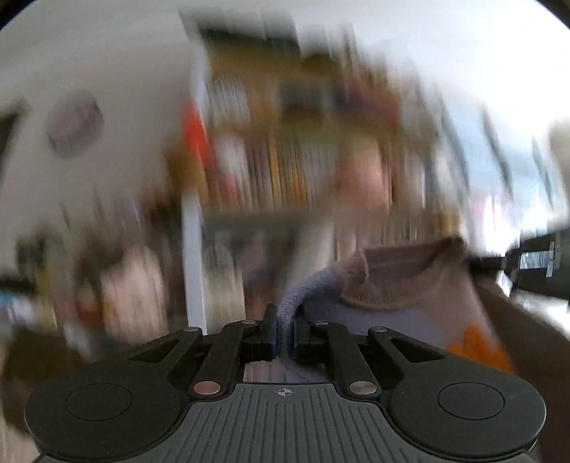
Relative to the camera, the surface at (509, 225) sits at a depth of 1290 mm.
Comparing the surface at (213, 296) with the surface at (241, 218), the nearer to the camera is the surface at (213, 296).
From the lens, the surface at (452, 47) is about 1189 mm away.
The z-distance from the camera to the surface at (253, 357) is 91 mm.
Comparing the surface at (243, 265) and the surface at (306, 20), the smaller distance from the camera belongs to the surface at (243, 265).
